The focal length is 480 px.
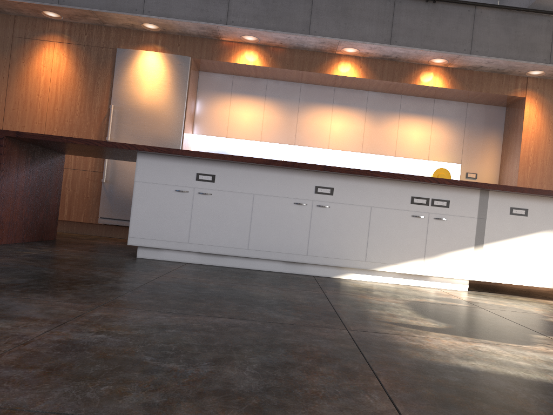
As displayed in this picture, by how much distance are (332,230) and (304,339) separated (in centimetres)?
234

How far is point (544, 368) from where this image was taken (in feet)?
6.01

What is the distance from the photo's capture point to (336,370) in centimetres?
153

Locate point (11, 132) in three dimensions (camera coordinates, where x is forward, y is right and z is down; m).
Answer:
(3.96, -2.37, -0.71)

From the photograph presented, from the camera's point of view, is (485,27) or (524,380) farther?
(485,27)

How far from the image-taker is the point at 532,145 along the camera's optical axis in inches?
252

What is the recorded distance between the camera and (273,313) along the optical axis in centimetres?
234

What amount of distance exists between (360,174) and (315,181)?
40cm

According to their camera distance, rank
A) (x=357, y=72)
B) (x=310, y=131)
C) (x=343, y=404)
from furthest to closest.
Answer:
(x=310, y=131), (x=357, y=72), (x=343, y=404)

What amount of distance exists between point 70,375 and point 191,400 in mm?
342

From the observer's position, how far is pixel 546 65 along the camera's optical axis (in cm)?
592

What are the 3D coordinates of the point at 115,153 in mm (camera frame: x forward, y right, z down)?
(4461, -1694, -599)

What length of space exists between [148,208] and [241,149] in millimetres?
3094

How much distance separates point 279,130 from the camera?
6.82 metres

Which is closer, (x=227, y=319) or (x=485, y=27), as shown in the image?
(x=227, y=319)

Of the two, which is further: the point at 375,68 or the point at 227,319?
the point at 375,68

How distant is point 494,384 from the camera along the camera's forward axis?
5.12 feet

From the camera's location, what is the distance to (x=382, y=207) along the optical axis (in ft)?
13.8

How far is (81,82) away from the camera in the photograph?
20.3ft

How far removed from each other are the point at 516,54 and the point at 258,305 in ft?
16.7

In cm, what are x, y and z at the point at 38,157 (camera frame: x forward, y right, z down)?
(454, -246, -57)

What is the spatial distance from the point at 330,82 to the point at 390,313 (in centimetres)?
467

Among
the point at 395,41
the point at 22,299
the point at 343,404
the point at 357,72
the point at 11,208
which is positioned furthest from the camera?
the point at 357,72
